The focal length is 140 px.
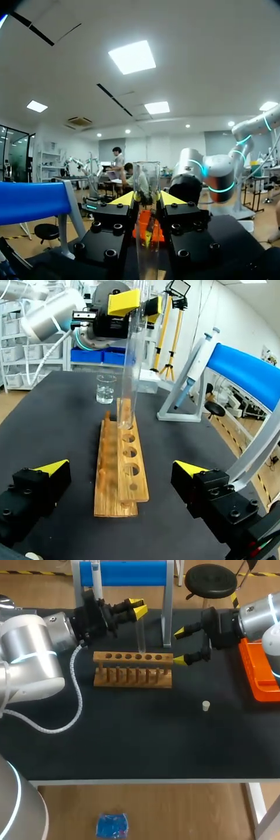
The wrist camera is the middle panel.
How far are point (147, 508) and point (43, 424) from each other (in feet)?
1.06

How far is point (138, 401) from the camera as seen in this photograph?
0.52 metres

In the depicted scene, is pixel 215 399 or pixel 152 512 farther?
pixel 215 399

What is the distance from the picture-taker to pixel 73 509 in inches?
7.13

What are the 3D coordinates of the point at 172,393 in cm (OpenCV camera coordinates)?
(9.5, -7.7, 41.3)

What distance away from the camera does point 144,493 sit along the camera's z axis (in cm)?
15.4

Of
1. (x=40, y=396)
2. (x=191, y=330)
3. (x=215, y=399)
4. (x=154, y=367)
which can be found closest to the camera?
(x=40, y=396)

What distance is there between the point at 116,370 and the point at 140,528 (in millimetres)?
2158

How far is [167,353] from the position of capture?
89.00 inches

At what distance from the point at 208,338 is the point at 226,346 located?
0.05m

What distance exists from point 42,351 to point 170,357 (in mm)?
1867

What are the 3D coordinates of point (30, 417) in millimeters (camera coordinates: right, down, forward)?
(-310, -4, 326)

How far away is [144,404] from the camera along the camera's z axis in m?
0.51

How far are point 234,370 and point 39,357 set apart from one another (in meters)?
2.18

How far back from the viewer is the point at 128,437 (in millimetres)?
235

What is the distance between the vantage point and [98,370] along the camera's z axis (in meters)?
2.02

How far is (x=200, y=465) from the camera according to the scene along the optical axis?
0.32m

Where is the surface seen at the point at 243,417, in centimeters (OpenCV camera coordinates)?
(232.7, -2.1, 259.9)

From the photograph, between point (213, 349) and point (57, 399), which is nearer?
point (213, 349)

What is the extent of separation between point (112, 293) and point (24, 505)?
27.9 cm

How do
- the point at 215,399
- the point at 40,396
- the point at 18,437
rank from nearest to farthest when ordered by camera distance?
1. the point at 18,437
2. the point at 40,396
3. the point at 215,399

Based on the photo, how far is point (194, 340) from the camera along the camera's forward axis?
218.7 centimetres

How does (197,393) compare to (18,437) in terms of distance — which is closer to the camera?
(18,437)
